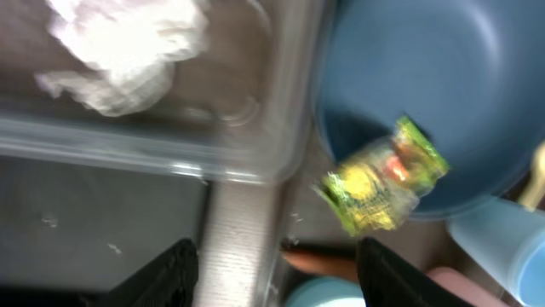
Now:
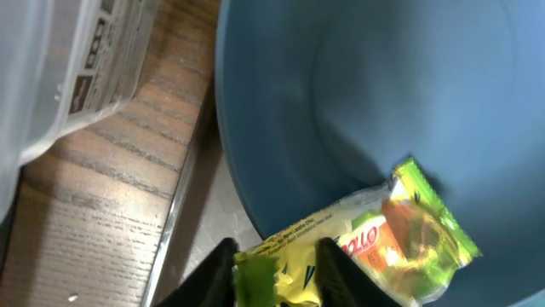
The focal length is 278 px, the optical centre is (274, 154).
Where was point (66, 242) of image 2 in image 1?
[232, 203]
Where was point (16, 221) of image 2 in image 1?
[209, 193]
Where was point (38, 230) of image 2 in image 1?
[219, 197]
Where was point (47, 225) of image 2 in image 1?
[223, 194]
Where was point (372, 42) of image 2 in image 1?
[379, 73]
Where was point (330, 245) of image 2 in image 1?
on the gripper
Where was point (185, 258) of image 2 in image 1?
[292, 205]
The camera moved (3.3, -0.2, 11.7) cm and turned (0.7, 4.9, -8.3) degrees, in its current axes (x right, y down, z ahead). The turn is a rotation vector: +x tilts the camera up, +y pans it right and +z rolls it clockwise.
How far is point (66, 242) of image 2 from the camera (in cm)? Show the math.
Same point in image 1: (232, 203)
Lens distortion: small
With the camera's turn undone = (232, 203) rotated by (-0.7, -4.9, 8.3) degrees = (200, 199)
Shift in x = 200 - 66 = 134 px
Pixels from centre = 200 - 274 = -74 px
Depth = (focal length · move right - pixels from centre · move ahead) / shift = (278 · 3.3 - (-74) · 11.7) / 134 = (917.4 - (-865.8)) / 134 = 1783.2 / 134 = 13.3 cm
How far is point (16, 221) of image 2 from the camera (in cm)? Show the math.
Same point in image 1: (209, 193)
Lens distortion: small
With the camera's turn undone = (209, 193) rotated by (-0.7, -4.9, 8.3) degrees = (178, 186)
Shift in x = 178 - 16 = 162 px
Pixels from centre = 178 - 274 = -96 px
Depth = (focal length · move right - pixels from centre · move ahead) / shift = (278 · 3.3 - (-96) · 11.7) / 162 = (917.4 - (-1123.2)) / 162 = 2040.6 / 162 = 12.6 cm
